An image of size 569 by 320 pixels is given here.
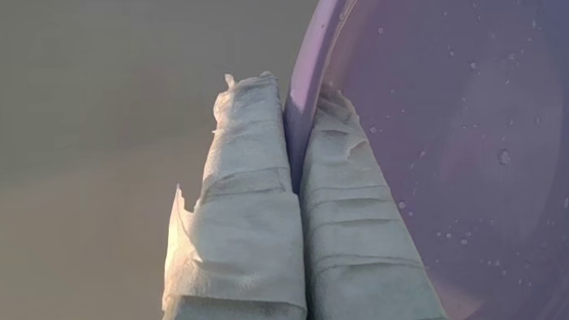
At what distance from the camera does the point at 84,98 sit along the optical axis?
0.55 m

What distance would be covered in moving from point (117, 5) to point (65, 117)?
0.454 feet

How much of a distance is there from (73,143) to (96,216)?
8.2cm

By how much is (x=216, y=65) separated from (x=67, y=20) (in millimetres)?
172

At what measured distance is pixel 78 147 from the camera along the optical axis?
542 millimetres

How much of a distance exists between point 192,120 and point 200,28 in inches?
4.21

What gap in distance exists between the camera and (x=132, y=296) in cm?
55.5

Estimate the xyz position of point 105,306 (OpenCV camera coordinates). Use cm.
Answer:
(-19.0, 15.5, 54.5)

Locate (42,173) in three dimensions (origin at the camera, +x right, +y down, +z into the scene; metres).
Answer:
(-0.256, 0.014, 0.530)

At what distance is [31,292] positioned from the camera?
52.4 cm

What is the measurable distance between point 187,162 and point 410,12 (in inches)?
17.47

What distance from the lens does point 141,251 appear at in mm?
564

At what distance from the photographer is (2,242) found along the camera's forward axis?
1.694 ft

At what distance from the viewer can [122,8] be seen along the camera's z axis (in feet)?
1.84

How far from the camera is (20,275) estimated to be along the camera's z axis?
52.0cm

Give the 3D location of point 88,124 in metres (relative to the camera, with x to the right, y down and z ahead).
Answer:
(-0.213, -0.039, 0.546)

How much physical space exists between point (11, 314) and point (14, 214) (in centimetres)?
10.1

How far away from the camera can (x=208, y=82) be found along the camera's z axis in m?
0.59
